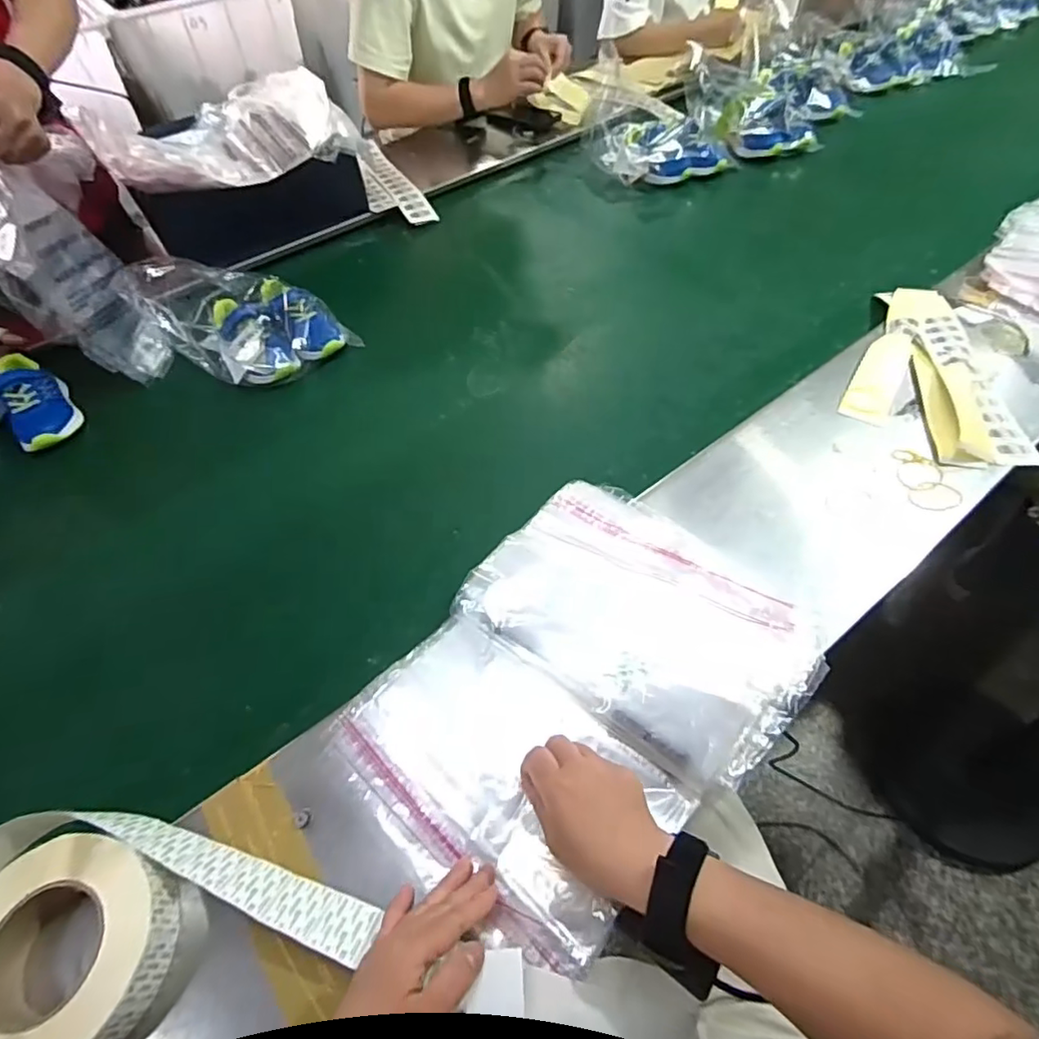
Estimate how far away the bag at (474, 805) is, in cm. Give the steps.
Endpoints: (344, 707), (611, 930)
Physical size ≈ 28.6 cm
Size in the image = √((611 − 344)² + (930 − 707)²) = 348 px
Focal length ≈ 570 px
Depth = focal length × physical size / size in the image = 570 × 28.6 / 348 = 46.8 cm
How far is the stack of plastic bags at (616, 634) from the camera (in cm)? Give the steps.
Endpoints: (521, 528), (781, 733)
Physical size ≈ 30.3 cm
Size in the image = √((781 − 521)² + (733 − 528)²) = 331 px
Depth = focal length × physical size / size in the image = 570 × 30.3 / 331 = 52.2 cm
